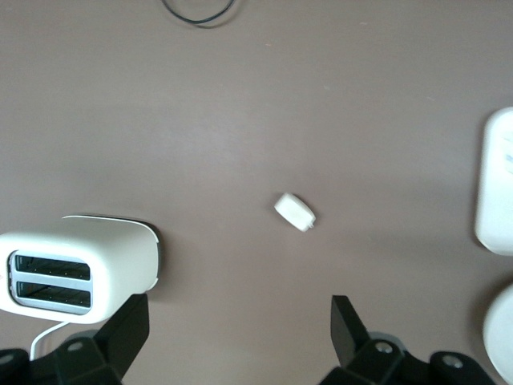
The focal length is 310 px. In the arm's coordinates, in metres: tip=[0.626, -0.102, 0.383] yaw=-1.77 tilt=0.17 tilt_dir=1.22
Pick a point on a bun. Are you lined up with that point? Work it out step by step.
Bun: pixel (293, 211)
Spot straight below the gripper: (290, 219)
Gap right in the image ≈ 0.006 m
Gap up in the image ≈ 0.014 m
Image right, in the arm's axes = (cos(yaw), sin(yaw)) = (cos(-1.77), sin(-1.77)) = (-0.198, -0.980)
Image up, in the arm's axes = (-sin(yaw), cos(yaw)) = (0.980, -0.198)
Move = gap right × image right + gap up × image up = 0.006 × (-0.198, -0.980) + 0.014 × (0.980, -0.198) = (0.013, -0.009) m
Goal = tip + move = (0.626, -0.102) + (0.013, -0.009) = (0.639, -0.111) m
Distance to move = √(0.013² + (-0.009)²) = 0.016 m
Lined up (within 0.02 m)? 0.016 < 0.02, so yes
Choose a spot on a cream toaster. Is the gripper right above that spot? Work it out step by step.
Cream toaster: pixel (80, 269)
Spot straight below the gripper: (290, 219)
Gap right in the image ≈ -0.312 m
Gap up in the image ≈ -0.064 m
Image right, in the arm's axes = (cos(yaw), sin(yaw)) = (cos(-1.77), sin(-1.77)) = (-0.198, -0.980)
Image up, in the arm's axes = (-sin(yaw), cos(yaw)) = (0.980, -0.198)
Move = gap right × image right + gap up × image up = -0.312 × (-0.198, -0.980) + (-0.064) × (0.980, -0.198) = (-0.001, 0.318) m
Goal = tip + move = (0.626, -0.102) + (-0.001, 0.318) = (0.625, 0.216) m
Distance to move = √((-0.001)² + 0.318²) = 0.318 m
Lined up (within 0.02 m)? 0.318 ≥ 0.02, so no
